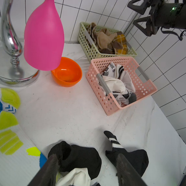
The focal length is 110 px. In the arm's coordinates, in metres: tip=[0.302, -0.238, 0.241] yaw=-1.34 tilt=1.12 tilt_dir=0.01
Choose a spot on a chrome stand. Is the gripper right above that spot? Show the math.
Chrome stand: pixel (8, 72)
Going straight down, the gripper lands at: (45, 170)
Offset right in the image ≈ -0.153 m
Offset up in the image ≈ 0.229 m
Image right, in the arm's axes = (cos(yaw), sin(yaw)) = (cos(-1.34), sin(-1.34)) = (0.229, -0.973)
Image up, in the arm's axes = (-sin(yaw), cos(yaw)) = (0.973, 0.229)
Move = offset right × image right + offset up × image up = -0.153 × (0.229, -0.973) + 0.229 × (0.973, 0.229) = (0.188, 0.201) m
Target = tip + move = (0.302, -0.238) + (0.188, 0.201) = (0.490, -0.037) m
Distance to move = √(0.188² + 0.201²) = 0.275 m
Lined up (within 0.02 m)? 0.275 ≥ 0.02, so no
